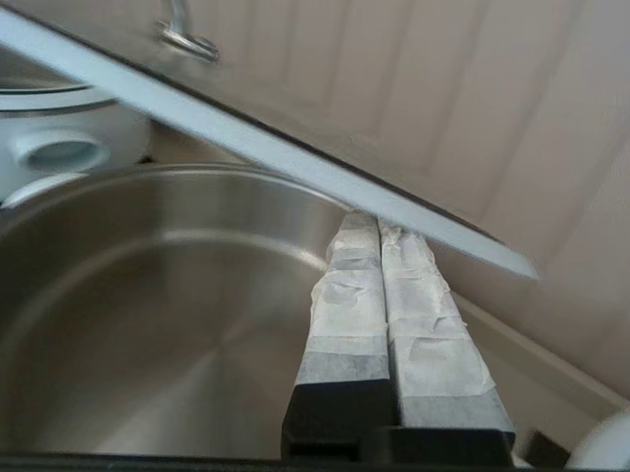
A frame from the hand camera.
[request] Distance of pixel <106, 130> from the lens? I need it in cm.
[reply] Estimated at 50.5 centimetres.
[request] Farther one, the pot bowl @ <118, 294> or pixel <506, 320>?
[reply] The more distant is pixel <506, 320>.
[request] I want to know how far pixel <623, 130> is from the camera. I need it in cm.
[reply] That's 30.7 centimetres.
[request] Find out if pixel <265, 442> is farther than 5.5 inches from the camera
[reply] Yes
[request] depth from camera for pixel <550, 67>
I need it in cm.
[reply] The camera is 32.9 centimetres from pixel <550, 67>.
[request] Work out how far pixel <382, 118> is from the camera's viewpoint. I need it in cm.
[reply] Its depth is about 45.7 centimetres.
